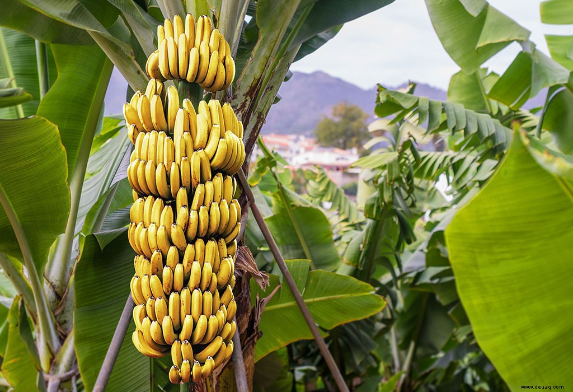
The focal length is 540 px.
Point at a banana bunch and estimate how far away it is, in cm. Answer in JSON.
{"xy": [192, 54], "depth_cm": 169.4}
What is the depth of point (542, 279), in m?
1.609
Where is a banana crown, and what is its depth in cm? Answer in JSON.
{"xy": [183, 203], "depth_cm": 165.3}
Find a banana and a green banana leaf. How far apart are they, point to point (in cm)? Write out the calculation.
Banana: pixel (172, 107), depth ≈ 170.2 cm
Green banana leaf: pixel (319, 302), depth ≈ 285.1 cm
Difference in the image plane ≈ 98.8 cm
Depth difference = 285.1 − 170.2 = 114.9 cm
Total distance = √(difference in the image plane² + depth difference²) = √(98.8² + 114.9²) = 151.5 cm
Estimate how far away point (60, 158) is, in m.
2.137
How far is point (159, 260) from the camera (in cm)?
164.8
